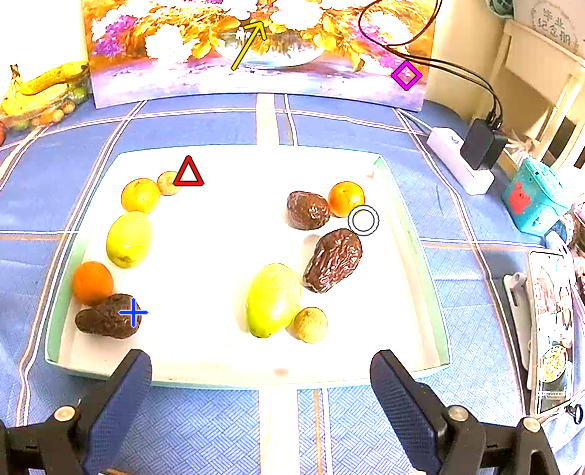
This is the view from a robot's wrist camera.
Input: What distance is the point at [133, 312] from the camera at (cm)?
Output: 17.9 centimeters
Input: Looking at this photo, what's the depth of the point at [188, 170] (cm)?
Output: 30.6 centimeters
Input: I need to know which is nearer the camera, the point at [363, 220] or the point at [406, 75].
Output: The point at [363, 220]
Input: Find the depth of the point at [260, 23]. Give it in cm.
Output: 37.2 centimeters
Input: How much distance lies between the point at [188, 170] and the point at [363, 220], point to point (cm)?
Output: 19.3 centimeters
